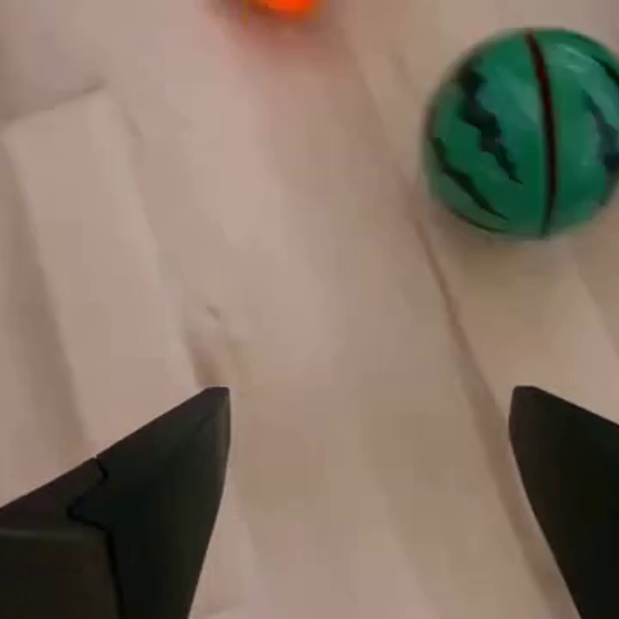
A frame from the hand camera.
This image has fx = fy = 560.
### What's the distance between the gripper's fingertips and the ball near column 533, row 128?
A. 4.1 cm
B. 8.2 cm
B

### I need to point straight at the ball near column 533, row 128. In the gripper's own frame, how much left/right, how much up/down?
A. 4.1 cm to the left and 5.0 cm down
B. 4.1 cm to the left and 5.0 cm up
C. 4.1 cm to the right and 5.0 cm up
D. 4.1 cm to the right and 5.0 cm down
C

